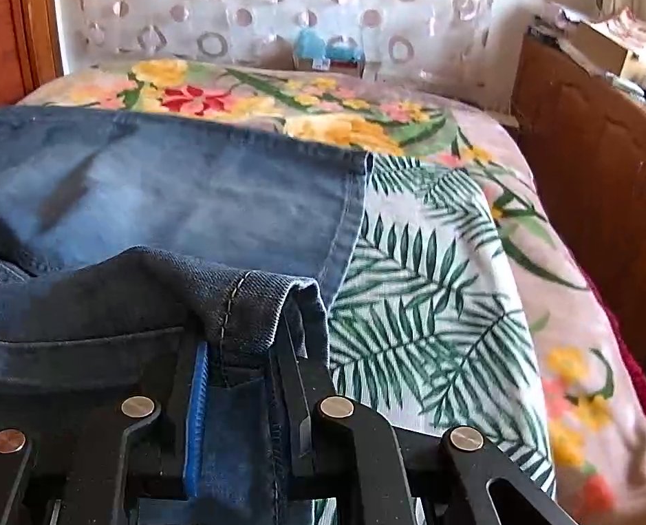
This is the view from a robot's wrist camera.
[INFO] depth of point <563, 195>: 4.9 ft.
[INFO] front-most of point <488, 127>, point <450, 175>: Point <450, 175>.
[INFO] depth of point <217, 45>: 5.9 ft.
